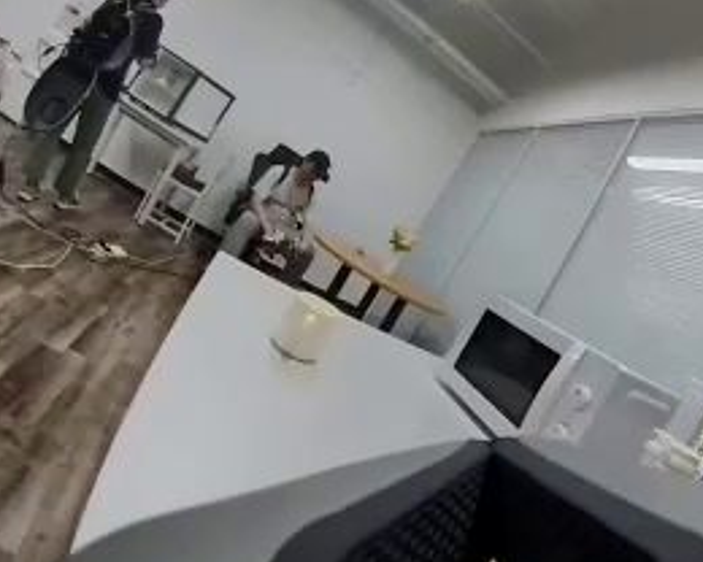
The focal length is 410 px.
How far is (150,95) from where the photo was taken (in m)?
2.975

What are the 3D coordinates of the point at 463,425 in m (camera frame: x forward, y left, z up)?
(0.754, -0.204, -0.284)

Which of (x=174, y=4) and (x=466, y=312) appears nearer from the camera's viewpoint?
(x=466, y=312)

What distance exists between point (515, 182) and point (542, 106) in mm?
824

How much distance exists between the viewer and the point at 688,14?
1783 mm

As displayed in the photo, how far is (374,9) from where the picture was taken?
11.526 ft

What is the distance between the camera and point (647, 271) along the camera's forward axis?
1486 mm

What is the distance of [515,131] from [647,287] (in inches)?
89.22

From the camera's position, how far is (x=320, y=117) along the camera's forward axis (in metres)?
3.660

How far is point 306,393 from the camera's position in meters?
0.594

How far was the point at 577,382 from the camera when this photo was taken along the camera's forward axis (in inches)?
24.22

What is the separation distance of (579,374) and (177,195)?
352.4 centimetres

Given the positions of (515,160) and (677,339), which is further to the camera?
(515,160)

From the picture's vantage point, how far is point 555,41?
313.6cm

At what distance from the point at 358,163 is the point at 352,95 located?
0.645 meters

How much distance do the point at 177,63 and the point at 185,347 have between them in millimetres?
3180

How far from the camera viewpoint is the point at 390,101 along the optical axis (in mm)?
3752

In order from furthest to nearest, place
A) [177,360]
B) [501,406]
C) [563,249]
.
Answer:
[563,249], [501,406], [177,360]

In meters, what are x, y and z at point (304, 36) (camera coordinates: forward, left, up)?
(3.463, 0.539, 2.203)

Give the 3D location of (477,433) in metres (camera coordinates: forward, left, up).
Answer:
(0.745, -0.228, -0.301)

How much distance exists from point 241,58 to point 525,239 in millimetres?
2890

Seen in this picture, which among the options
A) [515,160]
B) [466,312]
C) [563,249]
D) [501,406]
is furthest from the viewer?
[515,160]

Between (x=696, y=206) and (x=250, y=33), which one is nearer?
(x=696, y=206)
